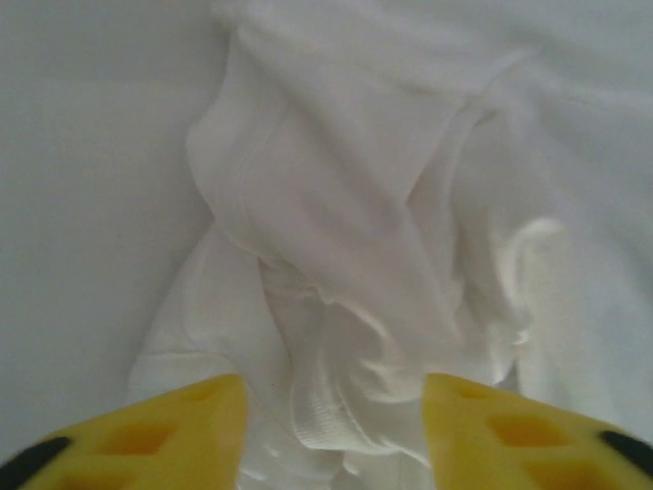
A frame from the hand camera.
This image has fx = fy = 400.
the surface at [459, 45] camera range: 0.156 m
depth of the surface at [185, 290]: 0.144 m
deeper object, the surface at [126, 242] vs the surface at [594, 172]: the surface at [594, 172]
